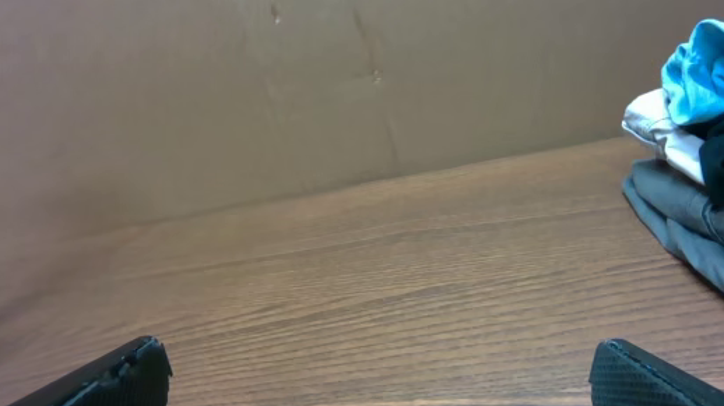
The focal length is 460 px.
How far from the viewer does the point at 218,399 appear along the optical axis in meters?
0.359

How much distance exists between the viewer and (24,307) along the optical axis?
0.606 meters

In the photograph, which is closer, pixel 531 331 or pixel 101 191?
pixel 531 331

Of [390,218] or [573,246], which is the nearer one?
[573,246]

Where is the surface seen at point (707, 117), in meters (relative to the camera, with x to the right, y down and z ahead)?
(0.262, -0.064, 0.329)

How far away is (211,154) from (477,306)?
1.534 feet

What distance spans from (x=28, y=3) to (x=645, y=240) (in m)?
0.778

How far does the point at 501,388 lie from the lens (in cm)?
29.4

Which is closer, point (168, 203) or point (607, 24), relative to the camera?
point (607, 24)

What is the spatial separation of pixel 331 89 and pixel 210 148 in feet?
0.677

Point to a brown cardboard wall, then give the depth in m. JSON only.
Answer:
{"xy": [285, 60], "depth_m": 0.596}

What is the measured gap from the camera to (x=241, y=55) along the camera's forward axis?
1.965 feet

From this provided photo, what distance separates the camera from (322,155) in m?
0.654

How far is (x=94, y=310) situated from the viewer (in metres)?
0.544

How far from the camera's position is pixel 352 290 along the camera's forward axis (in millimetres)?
436

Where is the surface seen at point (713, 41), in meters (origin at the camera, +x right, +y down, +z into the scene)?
(0.256, -0.118, 0.315)

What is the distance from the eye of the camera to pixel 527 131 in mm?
596

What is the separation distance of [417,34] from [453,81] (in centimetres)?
7.6
